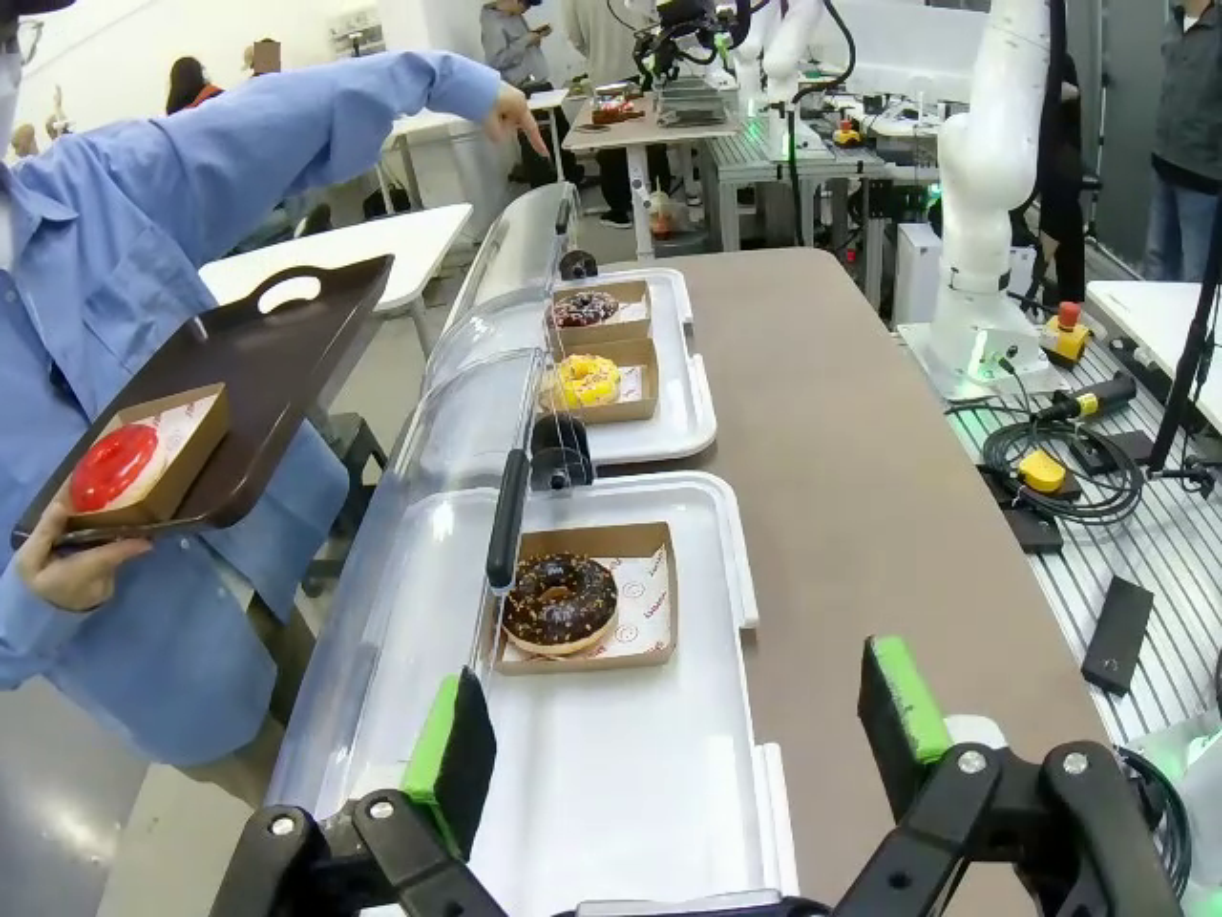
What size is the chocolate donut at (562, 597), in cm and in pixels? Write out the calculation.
Real span ≈ 8.2 cm
Opposite edges: (506, 604), (615, 604)
Apparent span = 615 - 506 = 109 px
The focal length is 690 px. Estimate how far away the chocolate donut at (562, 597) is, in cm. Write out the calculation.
Distance from the camera = focal length · real span / apparent span = 690 · 8.2 / 109 = 51.9 cm
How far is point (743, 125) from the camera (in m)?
2.525
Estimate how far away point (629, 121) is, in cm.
229.6
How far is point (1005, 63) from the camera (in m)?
0.660
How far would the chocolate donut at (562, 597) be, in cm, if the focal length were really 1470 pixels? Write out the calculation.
Distance from the camera = focal length · real span / apparent span = 1470 · 8.2 / 109 = 110.6 cm
